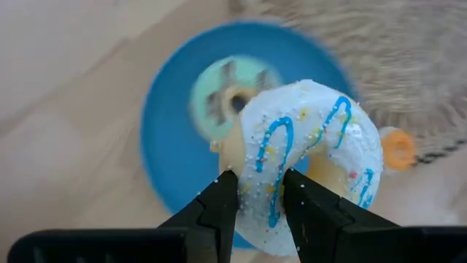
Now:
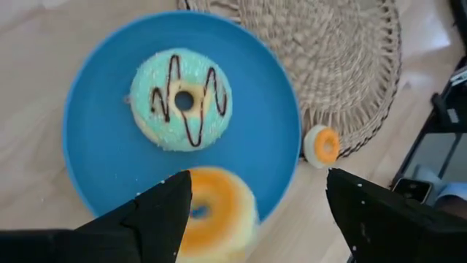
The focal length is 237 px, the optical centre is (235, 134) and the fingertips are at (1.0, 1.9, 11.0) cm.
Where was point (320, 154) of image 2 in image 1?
[389, 160]
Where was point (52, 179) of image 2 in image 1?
[133, 175]
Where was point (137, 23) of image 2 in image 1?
[199, 38]
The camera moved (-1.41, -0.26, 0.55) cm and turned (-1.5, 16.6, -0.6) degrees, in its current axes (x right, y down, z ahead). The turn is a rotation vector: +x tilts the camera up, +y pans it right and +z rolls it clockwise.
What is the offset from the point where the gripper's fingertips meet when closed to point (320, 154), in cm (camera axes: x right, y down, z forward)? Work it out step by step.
In image 1: (389, 160)
Lens distortion: small, but the parallax is too slight for a reliable depth
Depth by eye ≈ 27.0 cm
Right of the camera = (x - centre x) * depth / focal length = (320 - 235) * 27.0 / 237 = 9.7 cm
Down from the camera = (y - centre y) * depth / focal length = (154 - 134) * 27.0 / 237 = 2.3 cm
Offset = (right, down, depth) - fingertips = (9.7, 2.3, 27.0) - (1.0, 1.9, 11.0) = (8.7, 0.4, 16.0) cm
Between the fingers? no
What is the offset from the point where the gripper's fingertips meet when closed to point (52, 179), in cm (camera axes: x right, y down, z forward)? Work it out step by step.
In image 1: (133, 175)
Lens distortion: small, but the parallax is too slight for a reliable depth
Depth by eye ≈ 17.4 cm
Right of the camera ≈ -13.7 cm
Down from the camera ≈ 3.3 cm
Offset = (right, down, depth) - fingertips = (-13.7, 3.3, 17.4) - (1.0, 1.9, 11.0) = (-14.7, 1.4, 6.4) cm
Between the fingers? no
